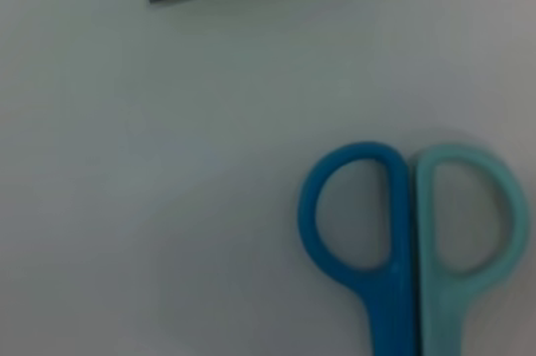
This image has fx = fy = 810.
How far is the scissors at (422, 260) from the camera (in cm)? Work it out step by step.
True span ≈ 4.8 cm
Edge pixels: (312, 260), (517, 260)
Span in pixels = 517 - 312 = 205 px
Depth = focal length * true span / span in pixels = 810 * 4.8 / 205 = 19.0 cm
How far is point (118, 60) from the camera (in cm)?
21.2
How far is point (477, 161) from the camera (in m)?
0.196
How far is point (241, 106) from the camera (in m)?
0.207
